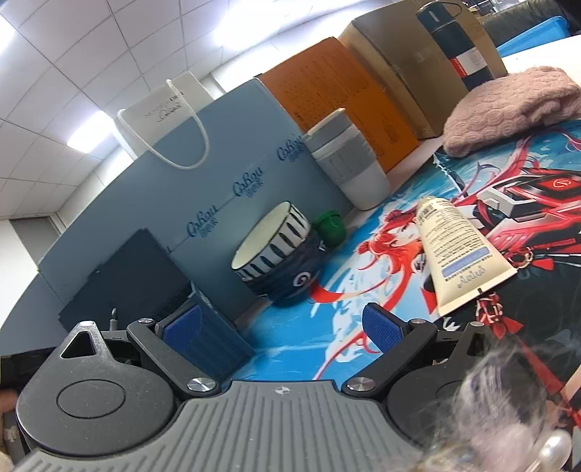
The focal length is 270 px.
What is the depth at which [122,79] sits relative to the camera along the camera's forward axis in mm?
2091

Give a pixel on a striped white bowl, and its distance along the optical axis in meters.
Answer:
[272, 241], 0.283 meters

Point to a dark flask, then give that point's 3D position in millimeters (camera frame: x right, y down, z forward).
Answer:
[453,43], at (288, -331, 293)

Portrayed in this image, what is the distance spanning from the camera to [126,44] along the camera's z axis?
164.4 centimetres

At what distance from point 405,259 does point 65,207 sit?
4699mm

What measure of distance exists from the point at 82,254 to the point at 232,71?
4.13 metres

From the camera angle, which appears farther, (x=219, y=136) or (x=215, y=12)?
(x=215, y=12)

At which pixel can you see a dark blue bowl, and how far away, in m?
(290, 279), 0.294 m

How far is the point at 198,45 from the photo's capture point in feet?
8.33

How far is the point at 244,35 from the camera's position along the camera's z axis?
2.97 meters

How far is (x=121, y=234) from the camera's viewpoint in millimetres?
330

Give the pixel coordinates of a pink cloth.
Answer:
(508, 105)

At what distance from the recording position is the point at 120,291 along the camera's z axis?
1.050 ft

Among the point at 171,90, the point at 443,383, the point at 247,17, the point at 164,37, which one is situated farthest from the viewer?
the point at 247,17

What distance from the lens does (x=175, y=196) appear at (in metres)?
0.35

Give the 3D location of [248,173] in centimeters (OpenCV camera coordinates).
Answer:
(-4.9, -9.8, 38.0)

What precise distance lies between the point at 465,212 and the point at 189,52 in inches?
137.58

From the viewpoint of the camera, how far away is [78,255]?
1.019ft

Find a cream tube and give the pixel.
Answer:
(450, 250)

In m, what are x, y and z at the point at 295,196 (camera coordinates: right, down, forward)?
(0.020, -0.066, 0.402)

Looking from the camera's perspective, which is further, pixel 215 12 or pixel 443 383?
pixel 215 12

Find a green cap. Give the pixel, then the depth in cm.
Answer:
(330, 226), 35.1 cm

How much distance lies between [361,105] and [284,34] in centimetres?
433.1
